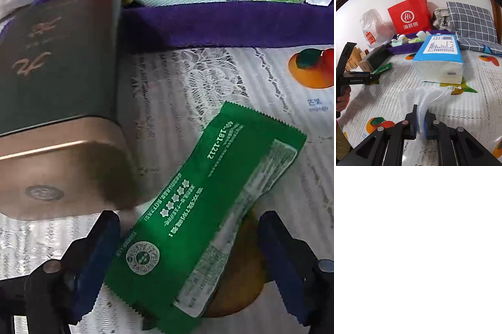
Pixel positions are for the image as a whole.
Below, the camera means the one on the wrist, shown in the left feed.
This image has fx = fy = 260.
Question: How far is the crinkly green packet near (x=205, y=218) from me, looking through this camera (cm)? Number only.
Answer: 11.2

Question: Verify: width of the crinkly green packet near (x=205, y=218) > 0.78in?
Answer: yes

